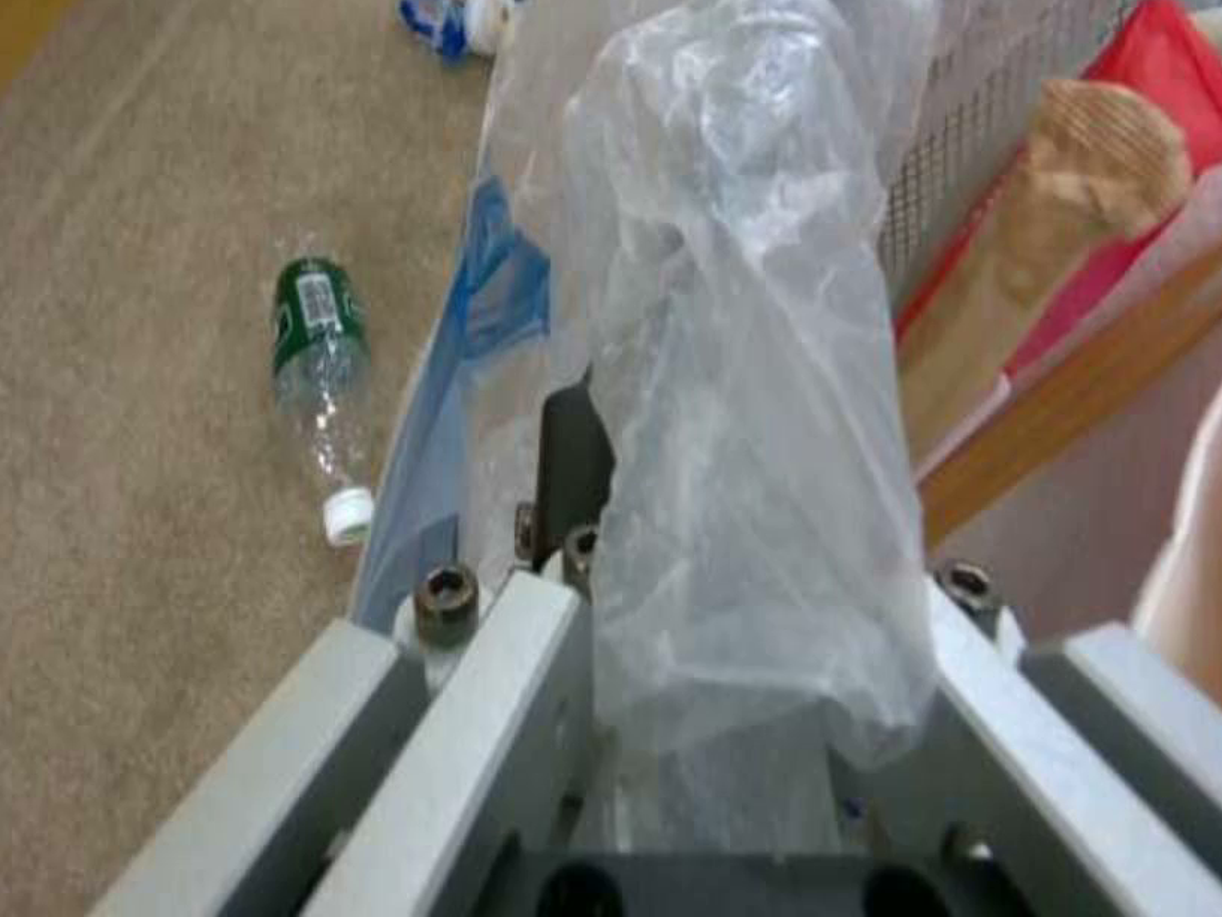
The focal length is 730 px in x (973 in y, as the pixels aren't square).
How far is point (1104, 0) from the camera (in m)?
0.15
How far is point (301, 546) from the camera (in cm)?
44.9
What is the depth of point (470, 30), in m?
0.61
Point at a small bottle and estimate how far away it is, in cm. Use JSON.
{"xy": [317, 365], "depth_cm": 44.9}
